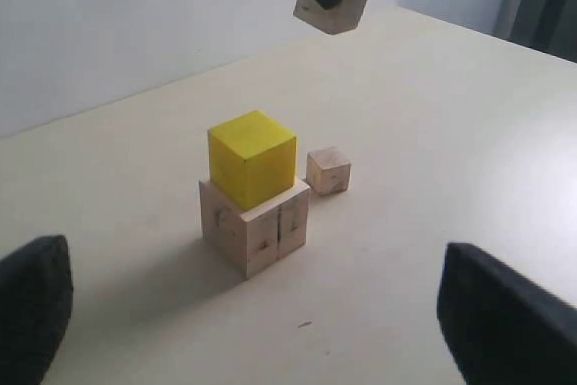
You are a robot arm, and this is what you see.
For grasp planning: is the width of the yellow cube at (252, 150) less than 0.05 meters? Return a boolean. false
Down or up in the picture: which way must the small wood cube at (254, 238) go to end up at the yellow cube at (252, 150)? up
